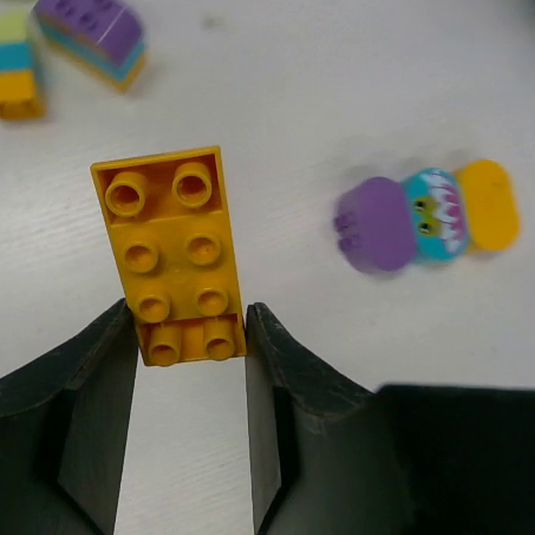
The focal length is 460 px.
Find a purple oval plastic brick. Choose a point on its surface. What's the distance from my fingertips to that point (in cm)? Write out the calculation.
Where the fingertips would meet: pixel (188, 311), depth ≈ 14.9 cm
Purple oval plastic brick: pixel (371, 222), depth ≈ 30.0 cm
Ahead = object depth - fingertip depth = 30.0 - 14.9 = 15.1 cm
Right of the fingertips ≈ 11.3 cm
Down from the fingertips ≈ -4.0 cm
Total distance = √(ahead² + right² + down²) = √(15.1² + 11.3² + (-4.0)²) = 19.3 cm
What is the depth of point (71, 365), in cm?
9.2
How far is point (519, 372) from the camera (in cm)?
33.3
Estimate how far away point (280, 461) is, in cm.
7.1
